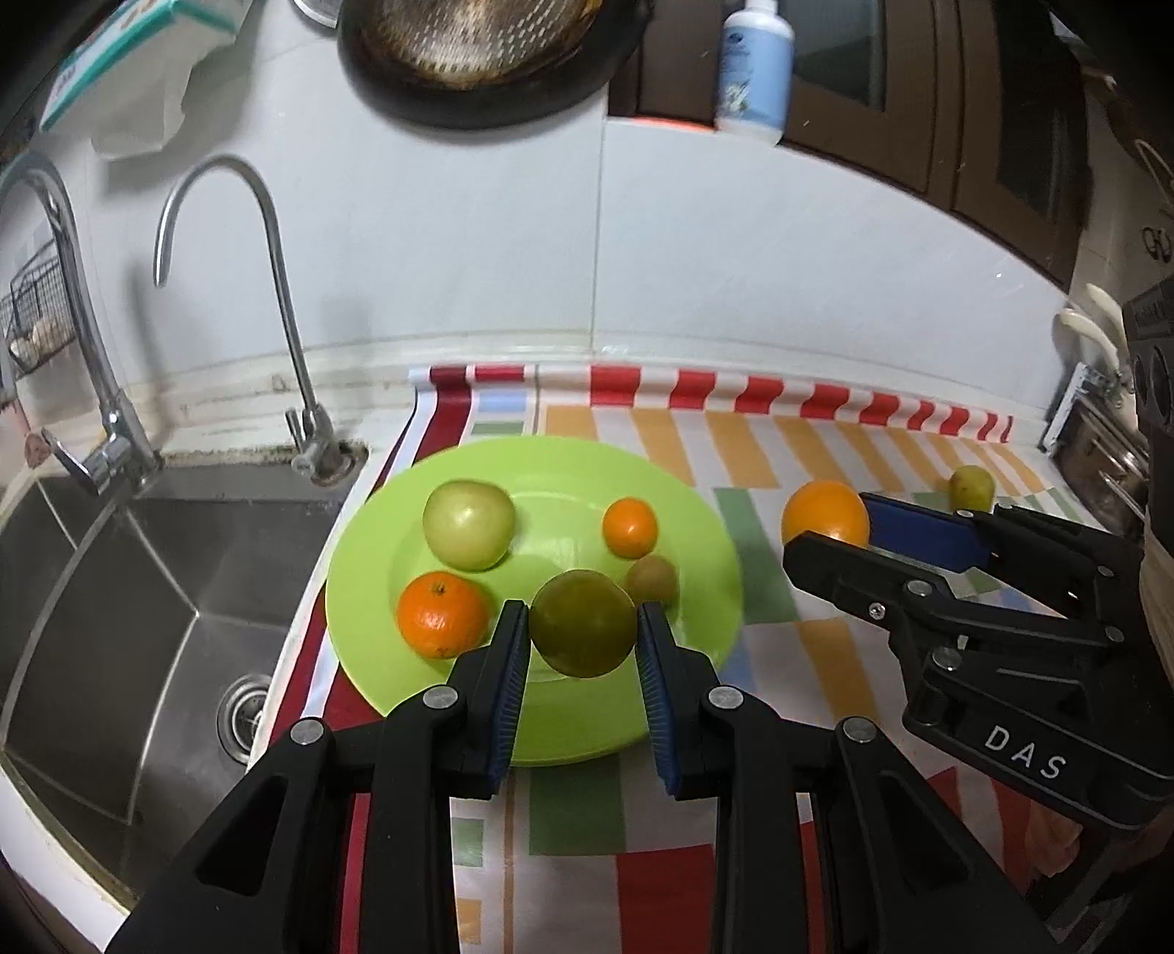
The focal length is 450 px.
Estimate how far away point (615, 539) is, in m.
0.24
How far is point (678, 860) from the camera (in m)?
0.13
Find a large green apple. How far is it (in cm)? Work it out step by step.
Pixel: (470, 518)
Edges: (423, 525), (514, 525)
Apparent span = 514 - 423 = 91 px
Real span: about 4.7 cm
Distance from the camera = focal length * real span / apparent span = 450 * 4.7 / 91 = 23.2 cm
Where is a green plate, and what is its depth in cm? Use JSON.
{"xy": [560, 481], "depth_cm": 29.4}
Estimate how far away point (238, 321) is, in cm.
32.5
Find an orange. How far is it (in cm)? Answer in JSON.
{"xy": [442, 617], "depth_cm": 18.2}
